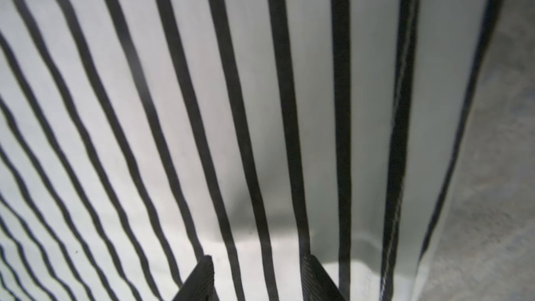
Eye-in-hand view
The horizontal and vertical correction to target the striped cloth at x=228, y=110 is 0.9 centimetres left and 6.2 centimetres up.
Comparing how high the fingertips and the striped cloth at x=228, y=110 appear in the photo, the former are lower.
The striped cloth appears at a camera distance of 8.1 centimetres.
